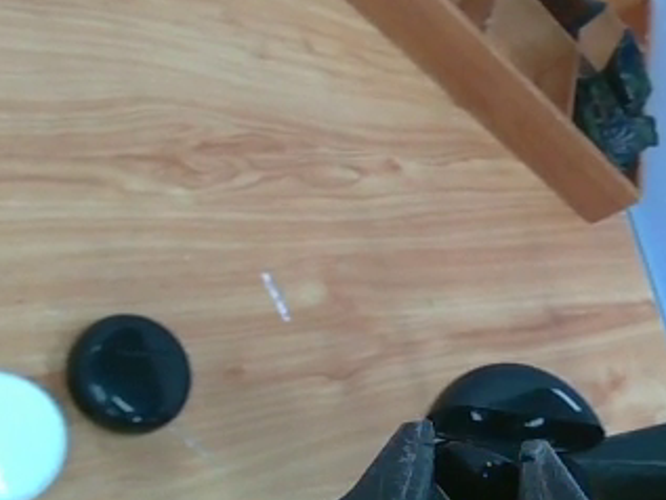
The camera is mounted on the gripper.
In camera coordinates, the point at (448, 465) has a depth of 5.5 inches.
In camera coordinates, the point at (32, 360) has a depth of 13.2 inches.
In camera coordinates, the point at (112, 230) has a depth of 14.9 inches.
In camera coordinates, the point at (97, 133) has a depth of 15.5 inches.
